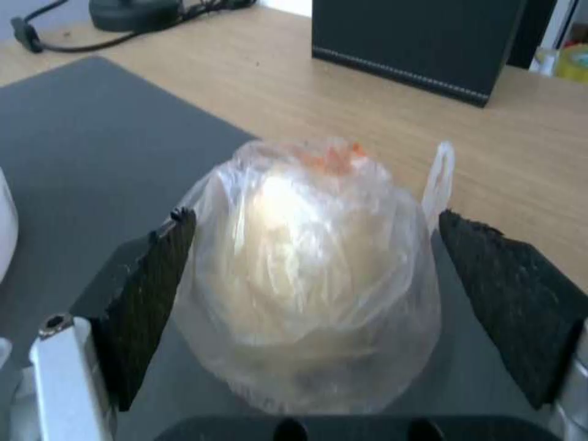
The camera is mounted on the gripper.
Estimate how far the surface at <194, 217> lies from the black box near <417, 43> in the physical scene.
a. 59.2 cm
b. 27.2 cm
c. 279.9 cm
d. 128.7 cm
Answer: b
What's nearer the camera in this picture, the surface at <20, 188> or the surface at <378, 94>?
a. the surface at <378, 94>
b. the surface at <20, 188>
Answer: b
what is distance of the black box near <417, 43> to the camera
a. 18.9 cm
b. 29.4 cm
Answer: b
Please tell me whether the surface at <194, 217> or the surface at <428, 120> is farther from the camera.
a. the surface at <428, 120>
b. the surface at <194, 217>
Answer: a
